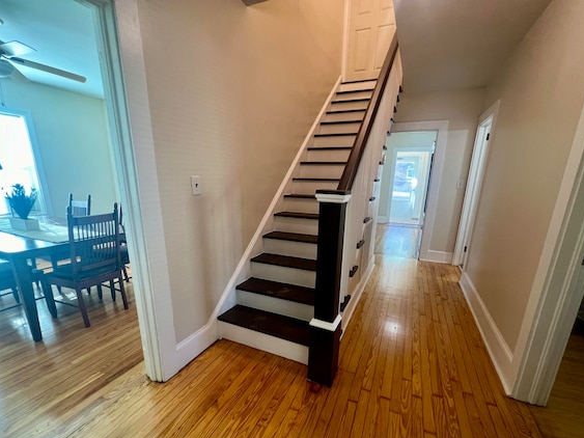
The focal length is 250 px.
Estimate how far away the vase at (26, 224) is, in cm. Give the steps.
Edge pixels: (10, 223), (39, 225)
Actual size ≈ 30.5 cm
Apparent size = √((39 - 10)² + (225 - 223)²) = 29 px
Distance from the camera = focal length × actual size / apparent size = 250 × 30.5 / 29 = 262.9 cm
